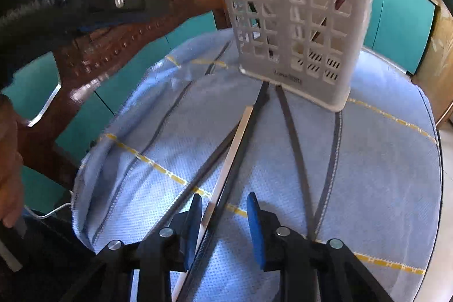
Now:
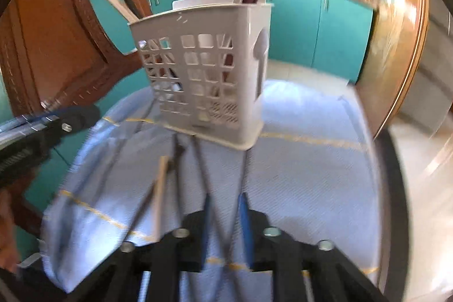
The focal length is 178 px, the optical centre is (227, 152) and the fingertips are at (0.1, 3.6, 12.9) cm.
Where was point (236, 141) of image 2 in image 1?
[327, 100]
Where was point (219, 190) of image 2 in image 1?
[309, 151]
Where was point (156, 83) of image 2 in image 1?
[242, 19]
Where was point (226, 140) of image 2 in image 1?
[315, 97]
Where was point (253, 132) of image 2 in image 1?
[345, 94]
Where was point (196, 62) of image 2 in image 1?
[303, 0]
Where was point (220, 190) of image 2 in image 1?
[309, 151]
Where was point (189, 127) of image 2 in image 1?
[273, 76]
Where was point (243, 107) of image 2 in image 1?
[348, 62]
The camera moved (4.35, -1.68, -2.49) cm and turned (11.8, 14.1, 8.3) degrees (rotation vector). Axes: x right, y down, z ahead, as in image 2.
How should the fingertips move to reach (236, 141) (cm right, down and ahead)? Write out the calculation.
Same point in image 1: (327, 100)
Lens distortion: too large to triangulate
Estimated depth ≈ 20.3 cm
Right of the camera = (x − centre x) × depth ÷ focal length = (236 − 227) × 20.3 ÷ 178 = 1.0 cm
Down from the camera = (y − centre y) × depth ÷ focal length = (141 − 152) × 20.3 ÷ 178 = -1.3 cm
Offset = (right, down, depth) − fingertips = (1.0, -1.3, 20.3) − (0.1, 3.6, 12.9) = (0.9, -4.9, 7.4) cm
Between the fingers? no
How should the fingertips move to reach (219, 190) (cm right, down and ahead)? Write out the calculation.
Same point in image 1: (309, 151)
Lens distortion: too large to triangulate
Estimated depth ≈ 17.6 cm
Right of the camera = (x − centre x) × depth ÷ focal length = (219 − 227) × 17.6 ÷ 178 = -0.8 cm
Down from the camera = (y − centre y) × depth ÷ focal length = (190 − 152) × 17.6 ÷ 178 = 3.8 cm
Offset = (right, down, depth) − fingertips = (-0.8, 3.8, 17.6) − (0.1, 3.6, 12.9) = (-0.9, 0.2, 4.7) cm
Between the fingers? no
